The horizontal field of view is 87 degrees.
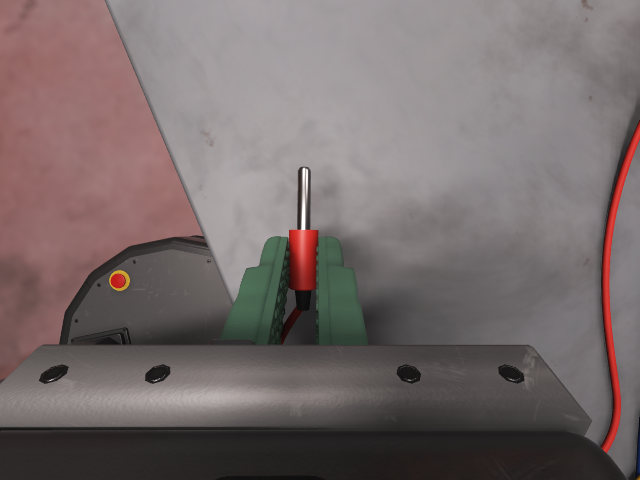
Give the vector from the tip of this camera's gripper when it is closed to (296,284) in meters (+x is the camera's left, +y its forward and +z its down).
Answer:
(0.003, -0.008, 0.013)

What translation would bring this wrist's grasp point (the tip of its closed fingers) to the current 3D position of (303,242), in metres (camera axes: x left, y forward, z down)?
(0.000, -0.009, -0.006)

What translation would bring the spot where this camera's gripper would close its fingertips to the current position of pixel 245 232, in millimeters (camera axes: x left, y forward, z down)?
(40, 53, -12)

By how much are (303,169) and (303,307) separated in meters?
0.064

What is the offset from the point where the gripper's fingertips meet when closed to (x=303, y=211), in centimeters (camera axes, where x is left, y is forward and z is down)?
(0.0, -0.5, -2.0)

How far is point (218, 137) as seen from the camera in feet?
0.705

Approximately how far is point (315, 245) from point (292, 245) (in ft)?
0.035

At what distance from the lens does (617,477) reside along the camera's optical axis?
5.0cm

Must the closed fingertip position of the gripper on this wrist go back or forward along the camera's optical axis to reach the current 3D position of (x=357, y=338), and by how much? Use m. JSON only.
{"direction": "back", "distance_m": 0.068}

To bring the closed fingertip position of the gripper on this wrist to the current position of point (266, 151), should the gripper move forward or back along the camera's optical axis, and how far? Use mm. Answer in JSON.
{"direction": "forward", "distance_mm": 52}

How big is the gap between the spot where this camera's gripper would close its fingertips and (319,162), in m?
0.077

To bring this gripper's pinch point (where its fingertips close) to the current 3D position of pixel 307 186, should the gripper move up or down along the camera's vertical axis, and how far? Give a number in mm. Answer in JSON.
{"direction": "up", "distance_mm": 32}

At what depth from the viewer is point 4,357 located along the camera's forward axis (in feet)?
3.423

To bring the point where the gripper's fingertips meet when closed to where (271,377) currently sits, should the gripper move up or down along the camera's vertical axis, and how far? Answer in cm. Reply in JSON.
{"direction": "down", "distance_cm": 2.0}

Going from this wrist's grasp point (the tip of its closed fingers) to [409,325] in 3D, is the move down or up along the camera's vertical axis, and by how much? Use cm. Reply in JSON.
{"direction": "down", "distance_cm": 4.8}

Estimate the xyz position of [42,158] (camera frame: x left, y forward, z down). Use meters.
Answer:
(0.842, 1.030, -0.247)

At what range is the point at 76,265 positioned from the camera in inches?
40.84

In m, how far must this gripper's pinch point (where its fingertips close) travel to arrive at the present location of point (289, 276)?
0.013

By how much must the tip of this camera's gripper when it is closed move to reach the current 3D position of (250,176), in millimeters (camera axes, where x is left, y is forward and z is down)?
(36, 52, -48)
